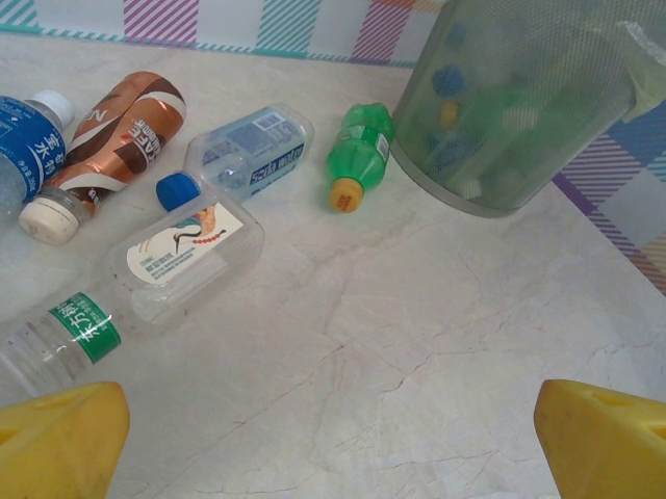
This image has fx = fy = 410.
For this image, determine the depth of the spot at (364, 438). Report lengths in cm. The depth is 28.1 cm.
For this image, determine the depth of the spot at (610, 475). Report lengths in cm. The depth is 7.1 cm.
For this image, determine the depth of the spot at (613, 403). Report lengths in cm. The depth is 7.7 cm.
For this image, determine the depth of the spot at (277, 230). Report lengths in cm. The depth is 37.3 cm.
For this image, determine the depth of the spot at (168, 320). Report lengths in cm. The depth is 25.3 cm.
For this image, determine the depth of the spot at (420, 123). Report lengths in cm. The depth is 46.7 cm.
